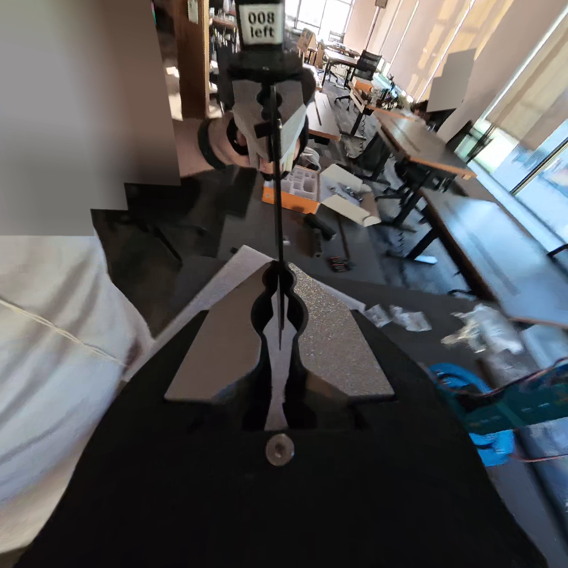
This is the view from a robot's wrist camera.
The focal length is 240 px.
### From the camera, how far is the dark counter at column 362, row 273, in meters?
Roughly 1.093 m

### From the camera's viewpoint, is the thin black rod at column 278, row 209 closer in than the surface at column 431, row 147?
Yep

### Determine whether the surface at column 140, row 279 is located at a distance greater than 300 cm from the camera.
Nope

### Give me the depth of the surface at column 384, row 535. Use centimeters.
Roughly 4.0 cm

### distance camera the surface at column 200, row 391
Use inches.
Roughly 2.6 in

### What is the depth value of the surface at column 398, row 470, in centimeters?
Roughly 4.7 cm

